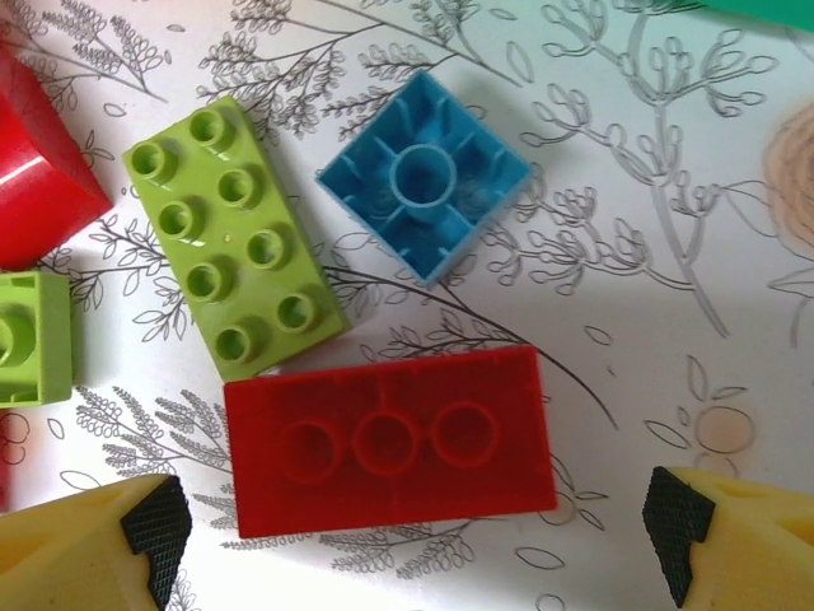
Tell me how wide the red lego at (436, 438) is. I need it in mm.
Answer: 31
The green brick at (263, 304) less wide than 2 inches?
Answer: yes
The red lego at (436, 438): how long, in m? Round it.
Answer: 0.06
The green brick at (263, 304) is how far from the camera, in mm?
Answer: 115
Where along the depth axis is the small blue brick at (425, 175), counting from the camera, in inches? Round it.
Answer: 4
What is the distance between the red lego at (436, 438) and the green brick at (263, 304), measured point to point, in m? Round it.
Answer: 0.05
